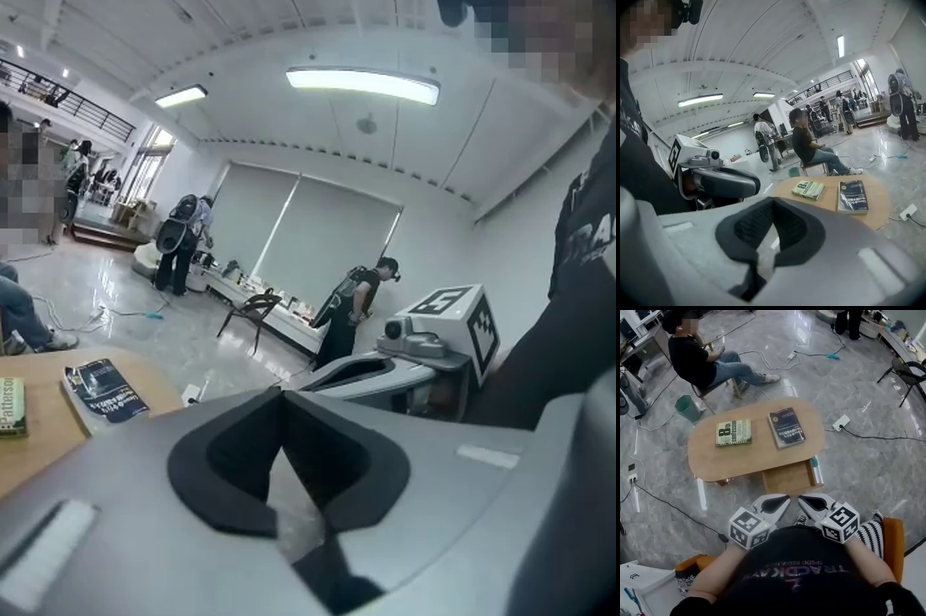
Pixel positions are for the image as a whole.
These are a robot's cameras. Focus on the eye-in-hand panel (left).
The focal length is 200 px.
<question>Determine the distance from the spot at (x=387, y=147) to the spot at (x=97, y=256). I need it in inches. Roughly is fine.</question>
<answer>175 in</answer>
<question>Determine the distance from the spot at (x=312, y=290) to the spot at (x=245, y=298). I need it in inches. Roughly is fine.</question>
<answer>44 in</answer>
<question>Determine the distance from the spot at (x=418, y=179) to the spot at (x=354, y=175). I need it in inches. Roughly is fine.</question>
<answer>37 in</answer>
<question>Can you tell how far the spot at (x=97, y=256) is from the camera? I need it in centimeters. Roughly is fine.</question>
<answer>195 cm</answer>
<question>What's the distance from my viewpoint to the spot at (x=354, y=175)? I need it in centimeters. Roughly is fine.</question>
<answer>272 cm</answer>
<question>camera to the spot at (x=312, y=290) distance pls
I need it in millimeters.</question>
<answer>3116 mm</answer>
